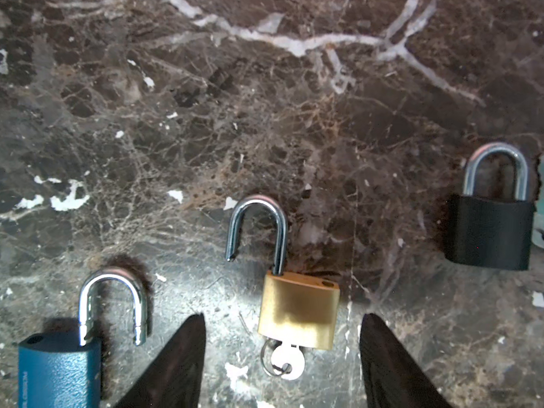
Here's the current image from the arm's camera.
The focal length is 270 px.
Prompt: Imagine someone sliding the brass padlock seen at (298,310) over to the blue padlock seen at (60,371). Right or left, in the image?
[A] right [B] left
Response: [B]

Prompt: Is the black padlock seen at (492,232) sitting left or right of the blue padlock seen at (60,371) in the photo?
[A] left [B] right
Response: [B]

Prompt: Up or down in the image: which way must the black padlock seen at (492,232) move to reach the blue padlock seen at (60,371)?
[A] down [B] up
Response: [A]

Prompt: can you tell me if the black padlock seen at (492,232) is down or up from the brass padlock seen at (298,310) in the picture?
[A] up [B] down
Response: [A]

